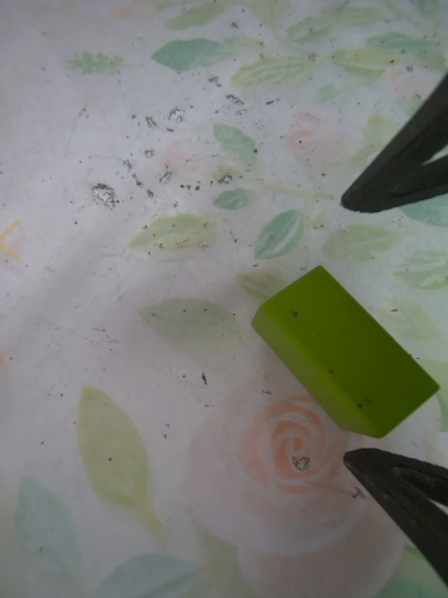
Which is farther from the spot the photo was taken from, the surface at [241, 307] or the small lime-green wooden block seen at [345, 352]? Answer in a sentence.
The farther one is the surface at [241, 307].
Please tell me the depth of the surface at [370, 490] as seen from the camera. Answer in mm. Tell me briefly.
Estimated at 72 mm.
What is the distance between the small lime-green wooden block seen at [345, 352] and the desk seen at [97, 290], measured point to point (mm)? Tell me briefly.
approx 111 mm
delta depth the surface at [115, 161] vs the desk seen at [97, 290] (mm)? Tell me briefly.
Estimated 30 mm.
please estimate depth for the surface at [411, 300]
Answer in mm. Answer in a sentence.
The depth is 132 mm.
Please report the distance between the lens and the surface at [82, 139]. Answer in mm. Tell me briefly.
163 mm or so.
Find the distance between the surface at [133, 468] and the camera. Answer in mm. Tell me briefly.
Looks like 99 mm.
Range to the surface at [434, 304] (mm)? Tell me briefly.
Somewhere near 132 mm.
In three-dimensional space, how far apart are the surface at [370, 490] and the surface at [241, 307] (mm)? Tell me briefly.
Roughly 84 mm in a straight line.
